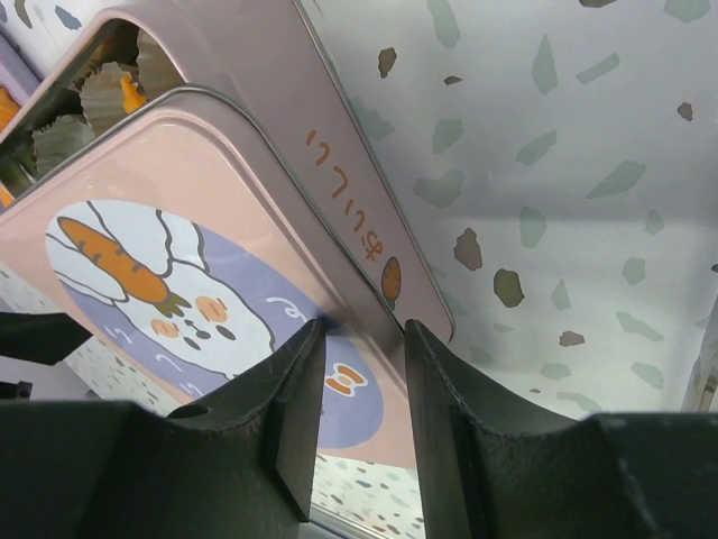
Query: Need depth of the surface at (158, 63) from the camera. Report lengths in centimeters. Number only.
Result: 15
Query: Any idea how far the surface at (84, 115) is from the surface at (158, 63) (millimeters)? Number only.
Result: 86
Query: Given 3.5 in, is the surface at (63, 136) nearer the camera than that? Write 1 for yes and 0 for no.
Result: 0
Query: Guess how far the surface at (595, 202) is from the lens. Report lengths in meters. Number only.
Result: 0.14
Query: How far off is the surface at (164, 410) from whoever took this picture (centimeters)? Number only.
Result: 63
